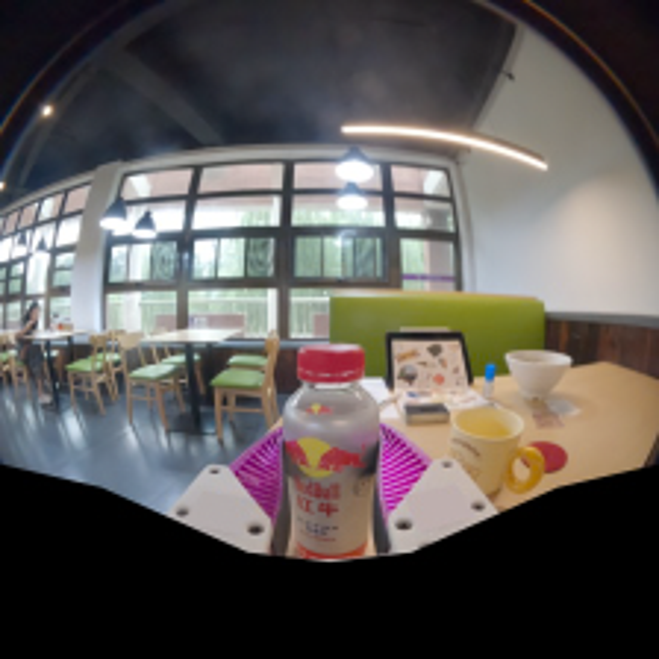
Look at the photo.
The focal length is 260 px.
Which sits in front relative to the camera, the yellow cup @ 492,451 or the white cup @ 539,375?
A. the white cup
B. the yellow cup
B
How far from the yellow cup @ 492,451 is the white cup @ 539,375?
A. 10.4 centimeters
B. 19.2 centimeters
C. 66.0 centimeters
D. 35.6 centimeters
D
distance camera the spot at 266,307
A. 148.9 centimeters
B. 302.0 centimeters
B
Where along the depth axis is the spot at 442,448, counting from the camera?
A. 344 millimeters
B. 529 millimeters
A
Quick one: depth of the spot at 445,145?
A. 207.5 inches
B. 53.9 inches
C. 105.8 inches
C
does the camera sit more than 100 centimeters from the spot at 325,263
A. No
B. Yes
B
